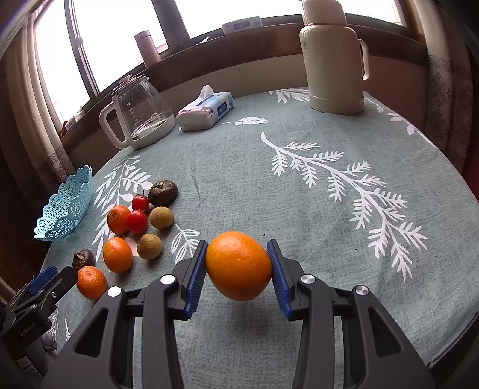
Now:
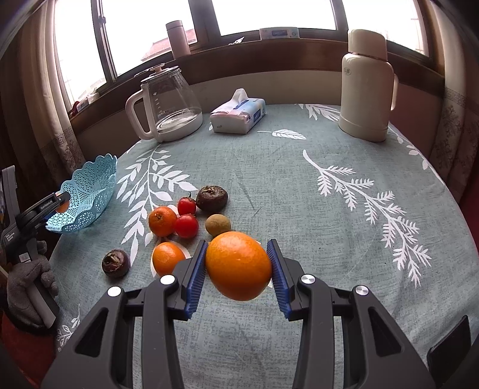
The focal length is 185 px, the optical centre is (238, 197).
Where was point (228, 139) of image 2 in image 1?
[192, 135]
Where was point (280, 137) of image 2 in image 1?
[241, 124]
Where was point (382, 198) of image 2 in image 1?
[353, 170]
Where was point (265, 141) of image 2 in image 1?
[225, 131]
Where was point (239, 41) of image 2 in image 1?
[205, 40]
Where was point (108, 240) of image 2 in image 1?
[83, 243]
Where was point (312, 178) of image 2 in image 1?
[267, 159]
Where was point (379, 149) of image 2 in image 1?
[353, 121]
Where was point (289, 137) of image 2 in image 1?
[251, 123]
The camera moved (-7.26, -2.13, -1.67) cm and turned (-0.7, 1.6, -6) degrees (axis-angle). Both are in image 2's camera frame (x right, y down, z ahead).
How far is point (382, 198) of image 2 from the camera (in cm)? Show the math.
Same point in image 1: (353, 170)
Lens distortion: too large to triangulate
Estimated depth ~ 20.2 cm
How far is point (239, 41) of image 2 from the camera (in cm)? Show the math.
Same point in image 1: (205, 40)
Lens distortion: too large to triangulate
Estimated depth ~ 45.9 cm
